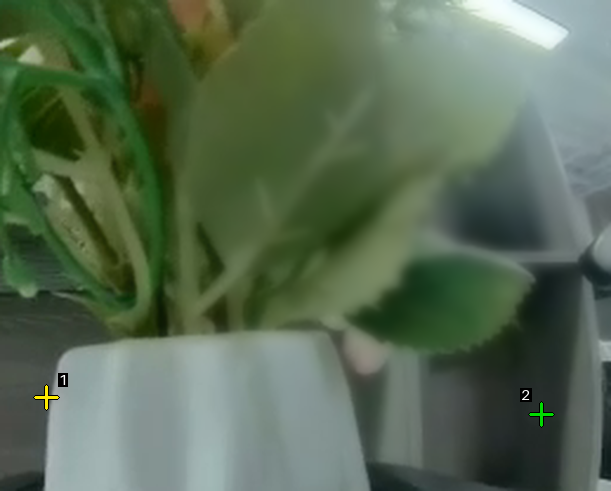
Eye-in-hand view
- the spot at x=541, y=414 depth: 37.8 cm.
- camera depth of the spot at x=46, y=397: 25.5 cm.
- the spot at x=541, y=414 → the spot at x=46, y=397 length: 54.7 cm.
